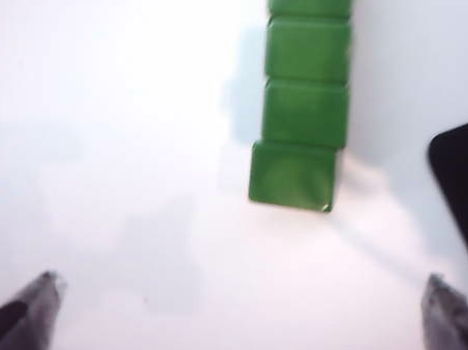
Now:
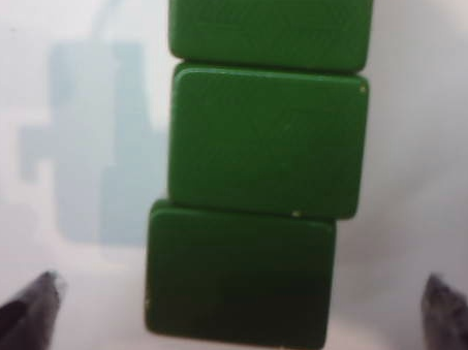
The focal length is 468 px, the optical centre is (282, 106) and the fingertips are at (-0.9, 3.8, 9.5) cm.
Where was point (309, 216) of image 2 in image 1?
[323, 145]
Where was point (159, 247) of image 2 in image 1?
[256, 161]
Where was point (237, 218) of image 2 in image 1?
[291, 147]
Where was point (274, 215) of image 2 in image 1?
[307, 145]
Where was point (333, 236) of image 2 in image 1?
[334, 156]
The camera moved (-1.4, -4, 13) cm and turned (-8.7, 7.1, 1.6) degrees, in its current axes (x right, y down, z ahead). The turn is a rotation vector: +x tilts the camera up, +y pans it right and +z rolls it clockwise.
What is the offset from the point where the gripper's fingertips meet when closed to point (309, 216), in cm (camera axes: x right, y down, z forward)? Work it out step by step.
Match in image 1: (323, 145)
Lens distortion: small
Without the rotation = (323, 145) rotated by (8.7, -7.1, -1.6) degrees = (265, 73)
Parallax in y = 73 - 216 = -143 px
Pixels from centre = 73 - 106 = -33 px
Depth = (focal length * move down - pixels from centre * move ahead) / parallax = (468 * (-4) - (-33) * 13) / (-143) = (-1872 - (-429)) / (-143) = -1443 / (-143) = 10.1 cm
Right of the camera = (x - centre x) * depth / focal length = (309 - 282) * 10.1 / 468 = 0.6 cm
Down from the camera = (y - centre y) * depth / focal length = (216 - 106) * 10.1 / 468 = 2.4 cm
Offset = (right, down, depth) - fingertips = (0.6, 2.4, 10.1) - (-0.9, 3.8, 9.5) = (1.5, -1.4, 0.6) cm
Would closing now pinch that exact spot? maybe
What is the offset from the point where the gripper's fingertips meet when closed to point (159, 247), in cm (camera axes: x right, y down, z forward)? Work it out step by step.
Match in image 1: (256, 161)
Lens distortion: small
Without the rotation = (256, 161) rotated by (8.7, -7.1, -1.6) degrees = (198, 91)
Parallax in y = 91 - 247 = -156 px
Pixels from centre = 91 - 106 = -15 px
Depth = (focal length * move down - pixels from centre * move ahead) / parallax = (468 * (-4) - (-15) * 13) / (-156) = (-1872 - (-195)) / (-156) = -1677 / (-156) = 10.8 cm
Right of the camera = (x - centre x) * depth / focal length = (159 - 282) * 10.8 / 468 = -2.8 cm
Down from the camera = (y - centre y) * depth / focal length = (247 - 106) * 10.8 / 468 = 3.3 cm
Offset = (right, down, depth) - fingertips = (-2.8, 3.3, 10.8) - (-0.9, 3.8, 9.5) = (-1.9, -0.5, 1.3) cm
Would closing now pinch that exact spot? maybe
